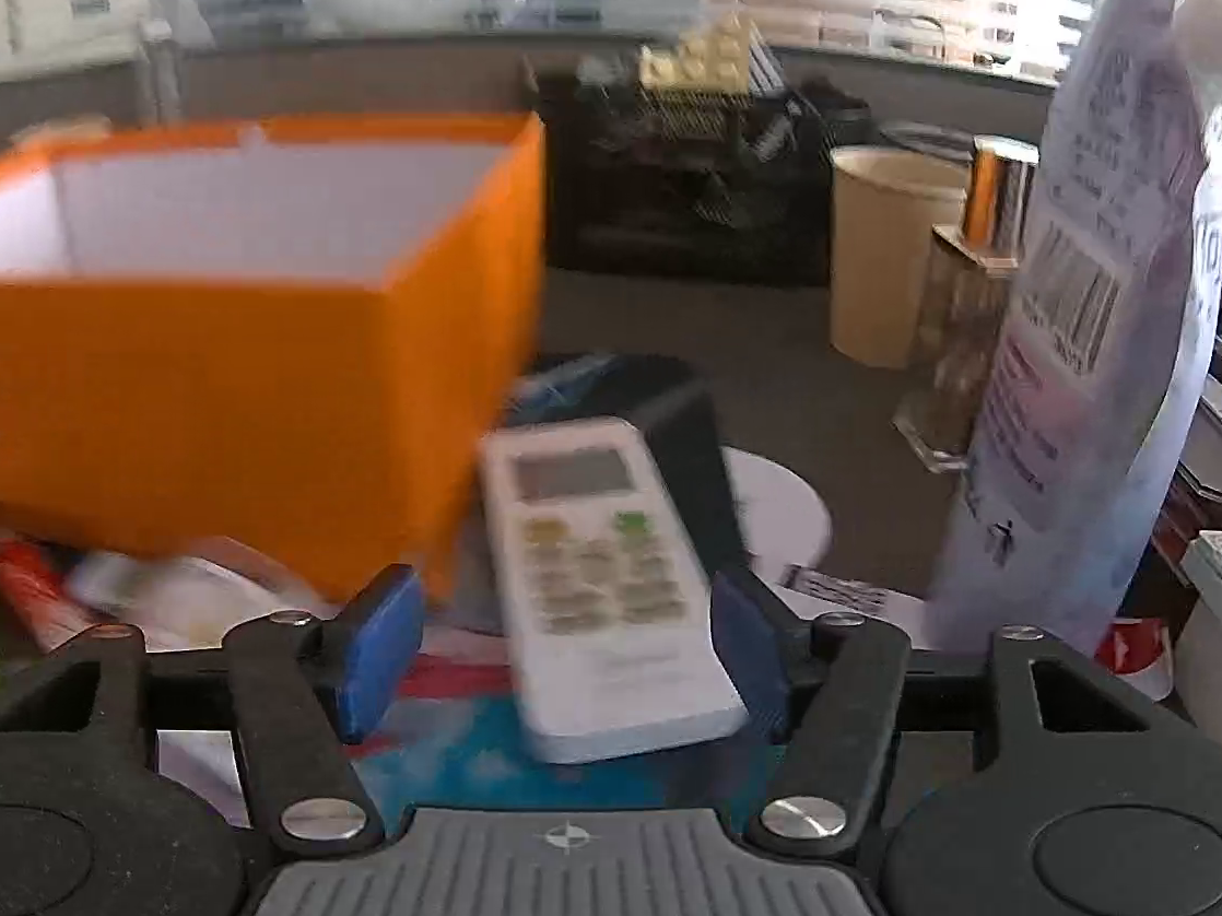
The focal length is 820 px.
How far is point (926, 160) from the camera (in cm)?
36.7
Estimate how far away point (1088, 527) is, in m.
0.151
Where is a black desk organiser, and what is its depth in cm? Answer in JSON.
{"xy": [678, 187], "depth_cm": 45.0}
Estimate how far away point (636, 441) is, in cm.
27.7
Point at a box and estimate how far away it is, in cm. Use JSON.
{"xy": [177, 361], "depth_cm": 20.6}
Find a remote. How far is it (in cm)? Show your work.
Pixel: (602, 570)
Edge pixels: (500, 606), (700, 567)
Apparent size = sqrt((700 - 500)^2 + (606 - 567)^2) = 204 px
True size ≈ 5.6 cm
Distance = focal length * true size / apparent size = 820 * 5.6 / 204 = 22.5 cm
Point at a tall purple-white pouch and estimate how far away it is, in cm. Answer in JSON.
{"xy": [1106, 317], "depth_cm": 14.1}
